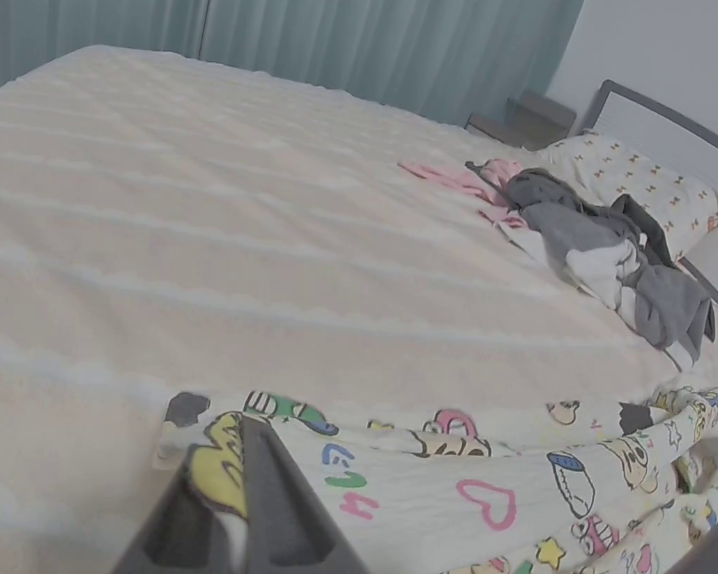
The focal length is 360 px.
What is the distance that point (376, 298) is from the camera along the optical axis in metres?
0.310

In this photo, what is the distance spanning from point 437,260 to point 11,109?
1.943 feet

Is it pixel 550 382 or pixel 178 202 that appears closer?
pixel 178 202

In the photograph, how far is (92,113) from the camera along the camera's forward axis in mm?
366

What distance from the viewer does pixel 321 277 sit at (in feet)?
0.982

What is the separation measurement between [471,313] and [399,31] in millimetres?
1347

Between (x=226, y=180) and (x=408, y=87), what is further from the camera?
(x=408, y=87)

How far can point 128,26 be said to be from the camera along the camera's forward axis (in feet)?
2.736

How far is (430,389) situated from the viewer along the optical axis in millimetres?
258

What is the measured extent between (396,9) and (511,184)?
102.4 centimetres

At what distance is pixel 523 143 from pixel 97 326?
1.936 m

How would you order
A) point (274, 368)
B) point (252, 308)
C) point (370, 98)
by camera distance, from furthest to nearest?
1. point (370, 98)
2. point (252, 308)
3. point (274, 368)

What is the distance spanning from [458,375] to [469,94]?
1.694m

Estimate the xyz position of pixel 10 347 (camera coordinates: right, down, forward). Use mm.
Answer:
(-180, 41, 134)

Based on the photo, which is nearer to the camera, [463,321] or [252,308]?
[252,308]

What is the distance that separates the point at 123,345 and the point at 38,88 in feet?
1.829

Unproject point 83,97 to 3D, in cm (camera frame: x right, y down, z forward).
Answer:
(-40.7, -29.2, 39.4)

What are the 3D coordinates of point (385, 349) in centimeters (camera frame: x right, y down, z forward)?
(2.0, 4.5, 26.9)

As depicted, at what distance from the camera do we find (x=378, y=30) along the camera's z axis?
1.217m

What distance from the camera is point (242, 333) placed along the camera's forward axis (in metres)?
0.222

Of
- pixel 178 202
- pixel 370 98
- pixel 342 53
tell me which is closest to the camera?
pixel 178 202

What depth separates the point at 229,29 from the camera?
98.6 cm

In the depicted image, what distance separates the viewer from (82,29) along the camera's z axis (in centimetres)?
76.8
